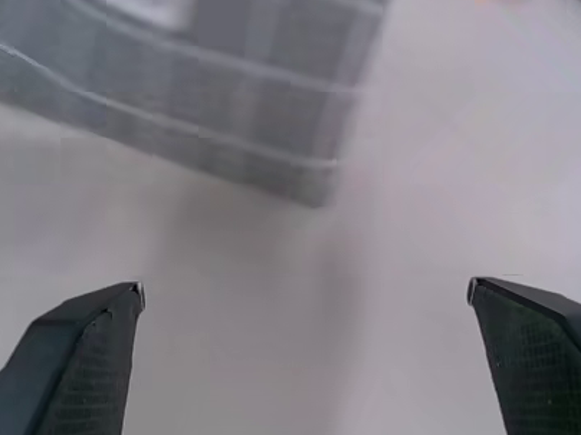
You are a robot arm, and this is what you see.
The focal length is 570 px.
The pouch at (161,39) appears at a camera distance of 25 centimetres.
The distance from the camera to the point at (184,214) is 26 centimetres.
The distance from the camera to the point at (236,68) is 25 centimetres.
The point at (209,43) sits 25 centimetres from the camera.
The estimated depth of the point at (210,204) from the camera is 27 centimetres.
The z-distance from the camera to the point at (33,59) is 28 centimetres.
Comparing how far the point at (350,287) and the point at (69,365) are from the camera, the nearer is the point at (69,365).
